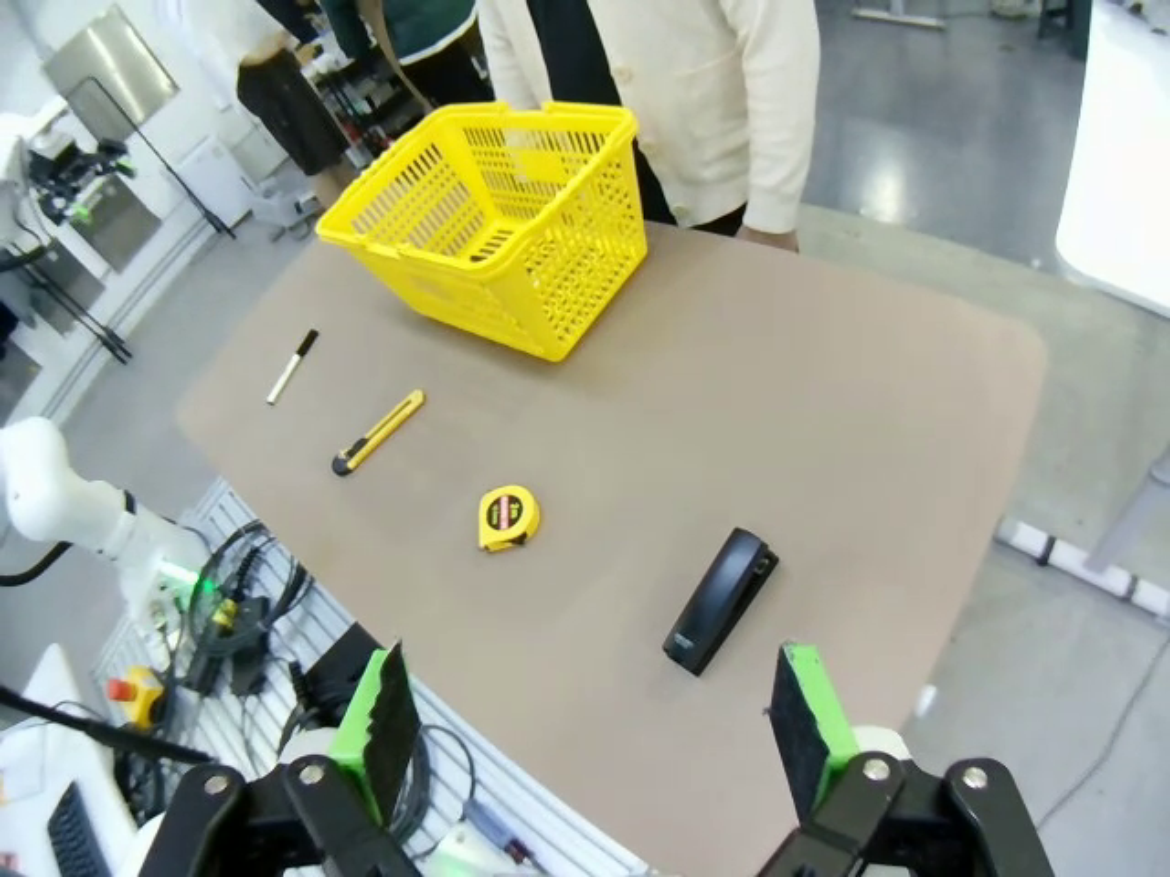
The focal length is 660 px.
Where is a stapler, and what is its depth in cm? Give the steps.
Location: (717, 598)
Edge pixels: (675, 663), (760, 540)
Size in pixels = √((760 - 675)² + (663 - 540)²) = 150 px
Real size ≈ 11.5 cm
Depth = focal length × real size / size in pixels = 660 × 11.5 / 150 = 50.6 cm
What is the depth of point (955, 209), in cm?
182.8
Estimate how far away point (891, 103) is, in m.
2.20
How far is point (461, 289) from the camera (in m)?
0.66
